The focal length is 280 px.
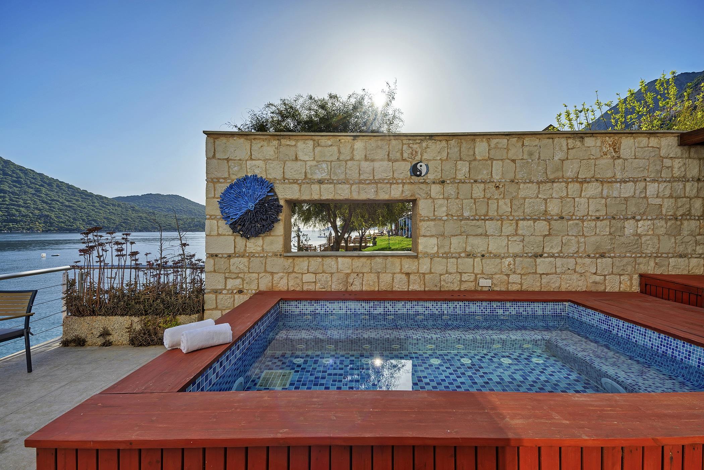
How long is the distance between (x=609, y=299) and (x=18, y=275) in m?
7.87

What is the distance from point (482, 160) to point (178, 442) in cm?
506

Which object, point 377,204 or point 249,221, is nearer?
point 249,221

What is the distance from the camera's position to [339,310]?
14.0ft

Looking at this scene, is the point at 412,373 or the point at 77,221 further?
the point at 77,221

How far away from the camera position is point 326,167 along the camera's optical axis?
4809mm

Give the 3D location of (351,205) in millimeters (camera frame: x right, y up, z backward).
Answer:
(-25, 881, -8555)

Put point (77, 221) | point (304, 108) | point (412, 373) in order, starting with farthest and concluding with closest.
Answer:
point (77, 221)
point (304, 108)
point (412, 373)

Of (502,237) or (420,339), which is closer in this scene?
(420,339)

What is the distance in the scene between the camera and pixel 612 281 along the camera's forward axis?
474cm

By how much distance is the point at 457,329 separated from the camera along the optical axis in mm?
3812

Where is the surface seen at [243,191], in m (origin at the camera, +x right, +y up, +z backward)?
(-1.79, 0.71, -4.71)

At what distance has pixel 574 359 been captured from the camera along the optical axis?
115 inches

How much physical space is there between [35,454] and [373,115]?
884 centimetres

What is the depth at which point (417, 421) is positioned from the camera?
1384 millimetres

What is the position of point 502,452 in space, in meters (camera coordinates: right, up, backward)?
(0.67, -0.97, -1.27)

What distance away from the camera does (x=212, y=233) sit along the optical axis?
4766 mm

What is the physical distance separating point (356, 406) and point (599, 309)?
12.5 feet

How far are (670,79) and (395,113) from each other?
10.9 metres

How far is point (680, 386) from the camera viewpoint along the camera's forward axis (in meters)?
2.41

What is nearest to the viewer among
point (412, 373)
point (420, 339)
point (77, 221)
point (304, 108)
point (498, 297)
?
point (412, 373)

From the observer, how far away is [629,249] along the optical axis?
4.71 meters

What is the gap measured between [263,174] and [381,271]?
2.58 m
